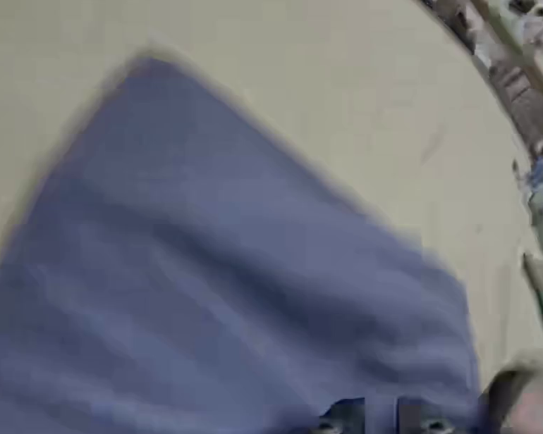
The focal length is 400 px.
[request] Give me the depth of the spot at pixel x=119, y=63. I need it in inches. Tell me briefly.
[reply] The camera sees the spot at pixel x=119, y=63 at a depth of 8.7 in.
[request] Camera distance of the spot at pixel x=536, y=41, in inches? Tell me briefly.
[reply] In camera coordinates, the spot at pixel x=536, y=41 has a depth of 145.6 in.
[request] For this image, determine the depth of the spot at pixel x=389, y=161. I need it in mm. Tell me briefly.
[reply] In camera coordinates, the spot at pixel x=389, y=161 has a depth of 383 mm.
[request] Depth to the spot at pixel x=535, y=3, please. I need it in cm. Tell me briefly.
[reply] Measured from the camera, the spot at pixel x=535, y=3 is 326.5 cm away.
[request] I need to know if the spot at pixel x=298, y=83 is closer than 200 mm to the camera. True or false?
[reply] false
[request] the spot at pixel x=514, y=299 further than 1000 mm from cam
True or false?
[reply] false
